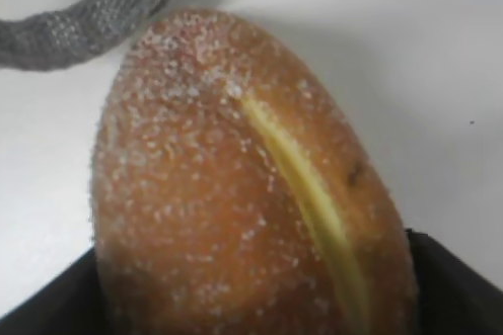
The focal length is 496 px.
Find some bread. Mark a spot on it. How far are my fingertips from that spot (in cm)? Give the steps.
Where the fingertips would meet: at (263, 268), depth ≈ 12.1 cm
Bread: at (246, 224), depth ≈ 8.5 cm
Ahead = object depth - fingertip depth = 8.5 - 12.1 = -3.6 cm
Right of the fingertips ≈ -0.3 cm
Down from the fingertips ≈ -1.5 cm
Total distance = √(ahead² + right² + down²) = √((-3.6)² + (-0.3)² + (-1.5)²) = 3.9 cm
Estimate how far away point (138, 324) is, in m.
0.094
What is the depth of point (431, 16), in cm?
15.1
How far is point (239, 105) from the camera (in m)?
0.088
